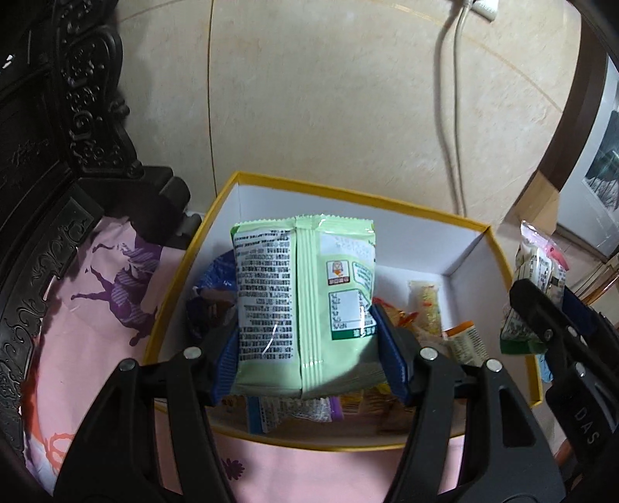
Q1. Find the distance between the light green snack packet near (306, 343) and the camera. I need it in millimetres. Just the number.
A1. 97

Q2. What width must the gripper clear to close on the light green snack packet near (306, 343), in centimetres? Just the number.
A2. 6.1

